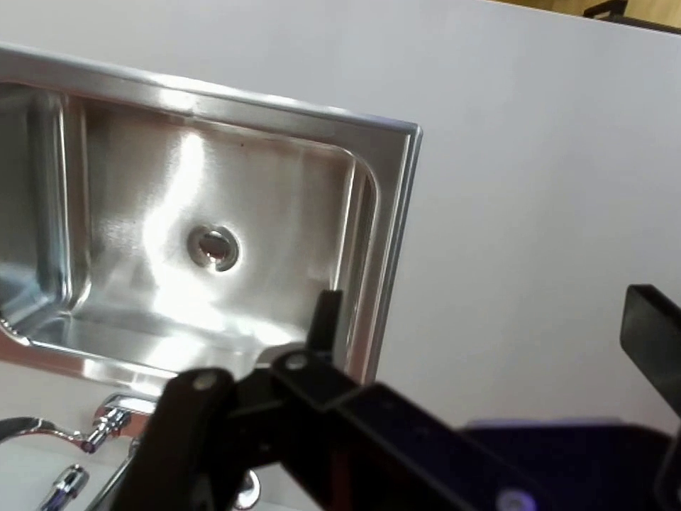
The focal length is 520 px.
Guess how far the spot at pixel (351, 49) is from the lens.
48.0 cm.
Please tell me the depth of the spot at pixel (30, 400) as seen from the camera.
69.6 cm.
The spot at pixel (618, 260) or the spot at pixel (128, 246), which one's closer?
The spot at pixel (618, 260).
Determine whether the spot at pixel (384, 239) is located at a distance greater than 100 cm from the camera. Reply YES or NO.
NO.
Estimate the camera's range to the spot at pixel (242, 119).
51.5 cm.
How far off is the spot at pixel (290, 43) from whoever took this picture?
49.0 cm.
